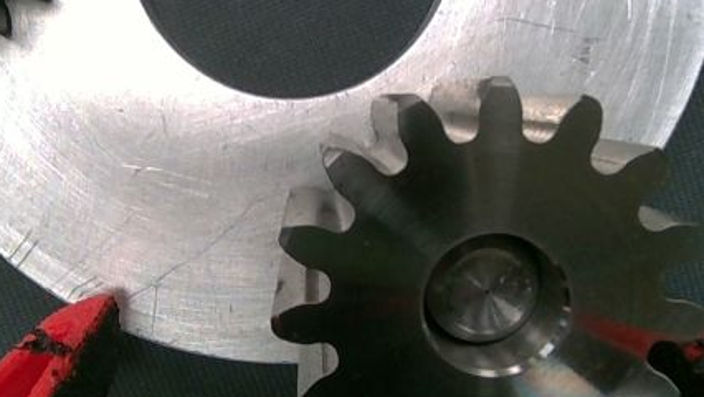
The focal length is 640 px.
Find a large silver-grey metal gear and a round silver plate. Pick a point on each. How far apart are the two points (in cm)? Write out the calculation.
Large silver-grey metal gear: at (471, 300), depth ≈ 7.6 cm
Round silver plate: at (108, 167), depth ≈ 10.2 cm
Difference in the image plane ≈ 5.4 cm
Depth difference = 10.2 - 7.6 = 2.6 cm
Straight-line distance = √(difference in the image plane² + depth difference²) = √(5.4² + 2.6²) = 6.0 cm
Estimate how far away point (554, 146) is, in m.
0.07
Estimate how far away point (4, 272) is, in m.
0.11
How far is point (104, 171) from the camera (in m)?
0.10
